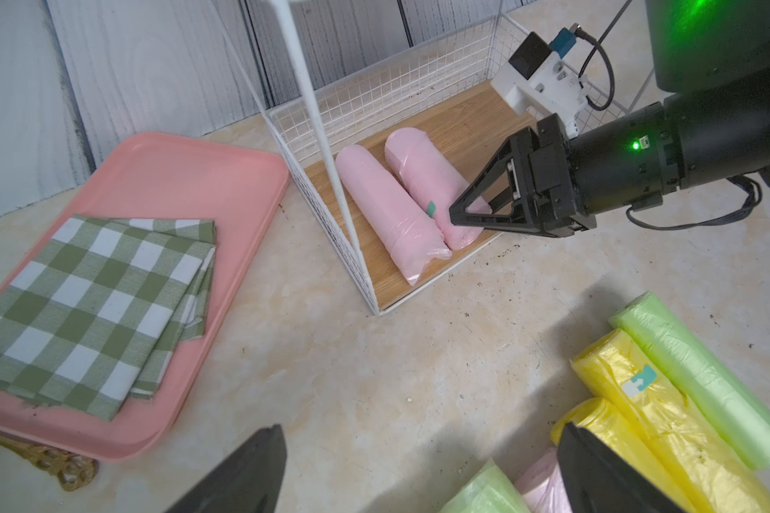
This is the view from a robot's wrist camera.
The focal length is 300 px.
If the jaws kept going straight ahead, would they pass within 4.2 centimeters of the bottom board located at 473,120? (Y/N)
N

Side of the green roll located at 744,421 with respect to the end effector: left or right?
Hmm, right.

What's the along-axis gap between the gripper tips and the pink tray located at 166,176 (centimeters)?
Close to 29.2 centimeters.

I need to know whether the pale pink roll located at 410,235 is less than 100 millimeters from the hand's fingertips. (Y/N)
N

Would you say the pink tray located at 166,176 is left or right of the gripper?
That's left.

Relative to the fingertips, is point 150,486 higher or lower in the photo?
Point 150,486 is lower in the photo.

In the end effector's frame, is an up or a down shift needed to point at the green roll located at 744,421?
Shift down.

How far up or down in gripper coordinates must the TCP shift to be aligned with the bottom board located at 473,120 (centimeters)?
Shift 6.8 centimeters up.

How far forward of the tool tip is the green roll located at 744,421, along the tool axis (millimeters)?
Around 81 millimeters to go.

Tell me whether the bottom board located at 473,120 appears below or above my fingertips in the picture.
The bottom board located at 473,120 appears above the fingertips in the picture.

